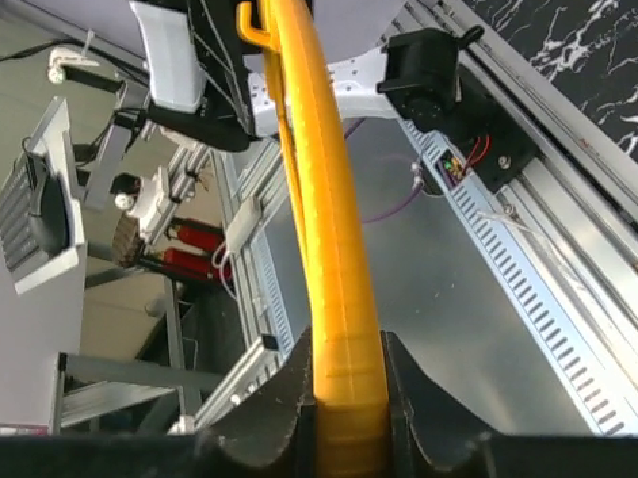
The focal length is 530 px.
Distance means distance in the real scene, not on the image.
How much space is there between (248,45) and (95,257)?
9.347 feet

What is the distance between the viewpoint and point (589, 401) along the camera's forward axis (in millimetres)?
432

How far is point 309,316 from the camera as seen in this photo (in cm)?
81.2

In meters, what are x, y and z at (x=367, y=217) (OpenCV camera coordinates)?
(0.071, -0.030, 0.764)

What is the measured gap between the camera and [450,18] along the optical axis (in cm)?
74.9

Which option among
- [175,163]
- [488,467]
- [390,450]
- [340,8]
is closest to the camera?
[488,467]

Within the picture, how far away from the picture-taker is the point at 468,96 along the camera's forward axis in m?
0.591

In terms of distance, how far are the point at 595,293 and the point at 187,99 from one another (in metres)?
0.468

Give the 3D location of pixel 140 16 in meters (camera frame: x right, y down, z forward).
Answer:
(-0.158, -0.196, 0.492)

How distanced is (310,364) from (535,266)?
1.519 feet

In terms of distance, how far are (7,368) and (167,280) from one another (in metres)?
1.054

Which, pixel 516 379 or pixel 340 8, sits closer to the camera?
pixel 516 379

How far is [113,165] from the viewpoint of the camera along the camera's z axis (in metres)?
0.853

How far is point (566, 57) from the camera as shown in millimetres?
559

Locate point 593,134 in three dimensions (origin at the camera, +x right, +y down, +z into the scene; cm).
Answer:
(27.1, -10.3, 50.6)

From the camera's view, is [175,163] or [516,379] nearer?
[516,379]

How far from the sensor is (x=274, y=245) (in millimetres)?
972

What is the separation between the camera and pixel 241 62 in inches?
14.10

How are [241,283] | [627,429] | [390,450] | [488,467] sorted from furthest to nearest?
[241,283], [627,429], [390,450], [488,467]

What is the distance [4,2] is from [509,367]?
2.421 ft

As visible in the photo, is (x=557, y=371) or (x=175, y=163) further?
(x=175, y=163)

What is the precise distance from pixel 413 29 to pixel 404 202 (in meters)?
0.287

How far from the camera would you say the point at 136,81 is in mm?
800
